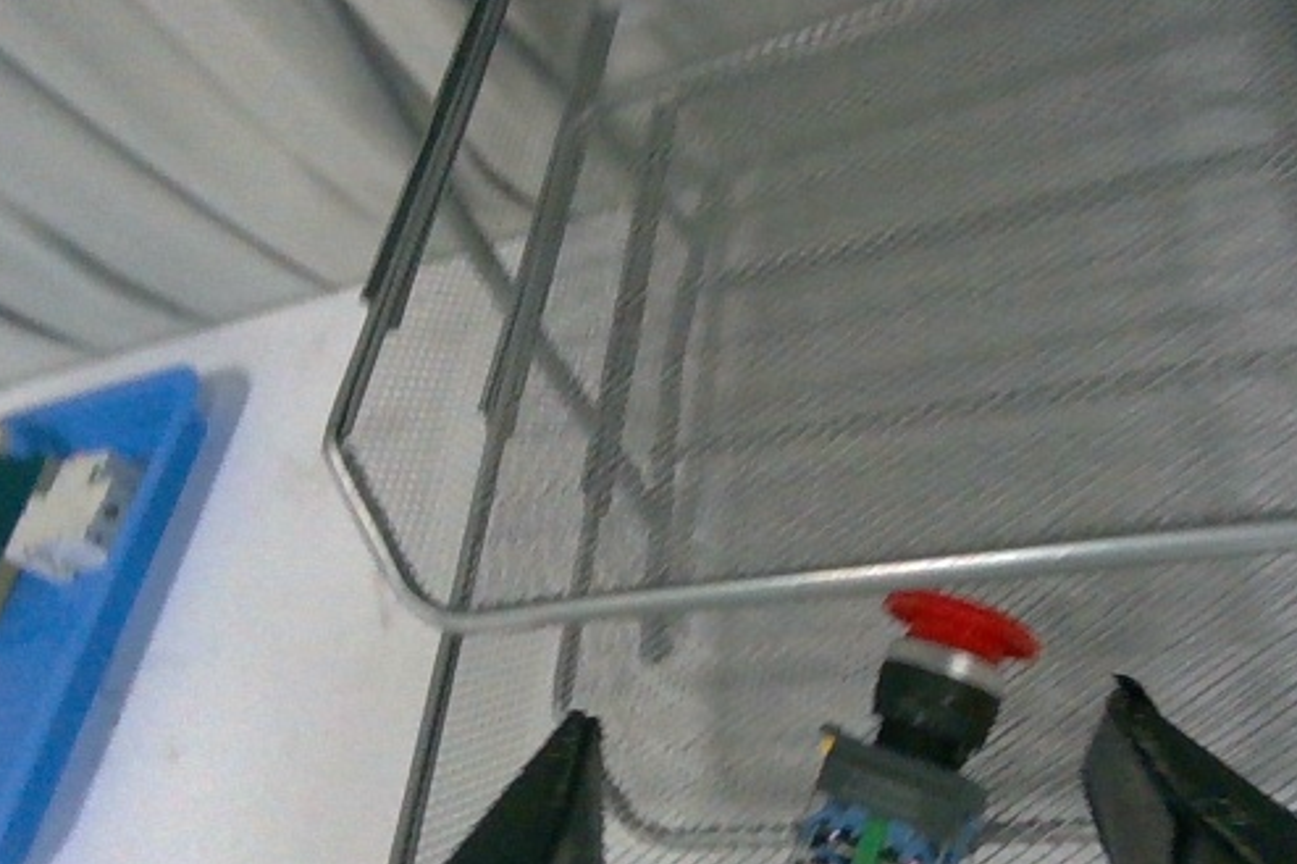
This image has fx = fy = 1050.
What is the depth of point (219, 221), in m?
0.601
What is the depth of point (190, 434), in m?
0.630
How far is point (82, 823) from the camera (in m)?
0.526
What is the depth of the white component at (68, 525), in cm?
64.5
